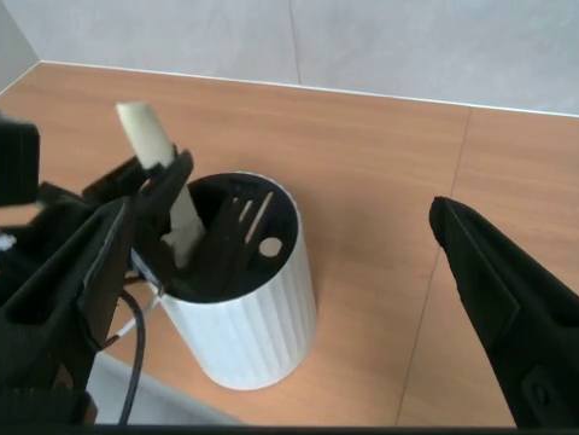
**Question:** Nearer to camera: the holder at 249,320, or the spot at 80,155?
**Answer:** the holder at 249,320

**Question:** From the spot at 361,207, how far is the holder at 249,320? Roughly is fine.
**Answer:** 327 mm

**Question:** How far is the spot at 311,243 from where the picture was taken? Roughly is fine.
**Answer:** 589 mm

